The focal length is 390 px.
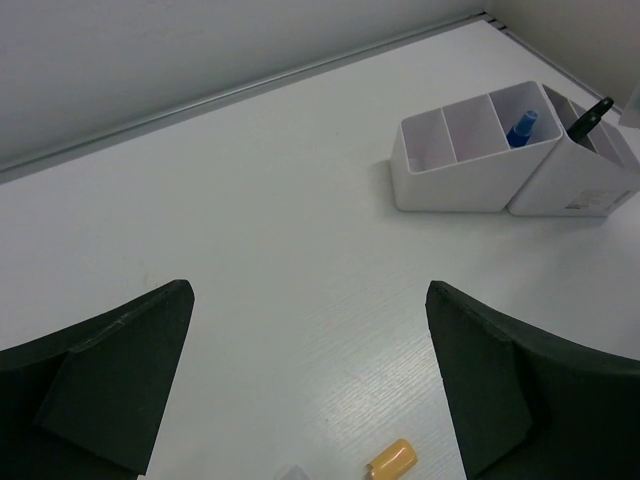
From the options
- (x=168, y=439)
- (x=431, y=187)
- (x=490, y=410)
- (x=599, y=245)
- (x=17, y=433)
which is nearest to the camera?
(x=17, y=433)

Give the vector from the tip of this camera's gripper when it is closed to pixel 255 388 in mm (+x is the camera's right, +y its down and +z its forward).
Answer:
(-59, 121, 224)

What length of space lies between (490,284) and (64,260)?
484 millimetres

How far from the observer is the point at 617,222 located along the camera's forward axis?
50.8cm

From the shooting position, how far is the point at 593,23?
0.675 meters

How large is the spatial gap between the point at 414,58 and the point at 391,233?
375mm

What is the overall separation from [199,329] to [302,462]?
0.162 m

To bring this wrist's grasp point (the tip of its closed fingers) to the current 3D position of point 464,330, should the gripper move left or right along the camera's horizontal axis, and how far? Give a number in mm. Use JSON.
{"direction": "right", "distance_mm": 46}

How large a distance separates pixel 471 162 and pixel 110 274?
0.413m

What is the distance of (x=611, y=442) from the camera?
5.8cm

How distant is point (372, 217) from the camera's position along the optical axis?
0.489 m

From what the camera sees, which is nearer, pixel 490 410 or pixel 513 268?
pixel 490 410

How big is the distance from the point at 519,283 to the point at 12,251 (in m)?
0.580

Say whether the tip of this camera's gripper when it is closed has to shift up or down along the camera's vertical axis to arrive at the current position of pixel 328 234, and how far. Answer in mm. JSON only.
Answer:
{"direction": "up", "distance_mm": 29}

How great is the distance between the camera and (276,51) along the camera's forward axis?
634mm

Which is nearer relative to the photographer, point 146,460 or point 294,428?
point 146,460

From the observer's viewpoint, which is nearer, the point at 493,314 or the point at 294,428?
the point at 493,314

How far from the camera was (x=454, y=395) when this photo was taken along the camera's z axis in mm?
119

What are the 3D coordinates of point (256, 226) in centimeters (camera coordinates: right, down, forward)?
(-8.0, -2.3, 47.3)

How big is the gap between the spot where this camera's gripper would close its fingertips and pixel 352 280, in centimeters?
29.5

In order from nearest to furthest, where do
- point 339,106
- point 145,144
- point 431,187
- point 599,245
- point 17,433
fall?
point 17,433 → point 431,187 → point 599,245 → point 145,144 → point 339,106

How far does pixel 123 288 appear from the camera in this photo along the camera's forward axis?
1.377ft

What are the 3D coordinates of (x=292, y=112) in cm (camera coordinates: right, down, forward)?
(-4.5, -19.9, 58.3)

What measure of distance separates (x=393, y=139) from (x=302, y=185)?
0.158 meters

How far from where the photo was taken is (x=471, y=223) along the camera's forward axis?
19.40 inches

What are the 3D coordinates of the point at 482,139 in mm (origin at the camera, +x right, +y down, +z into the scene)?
(188, -124, 457)

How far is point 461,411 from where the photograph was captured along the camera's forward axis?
0.373ft
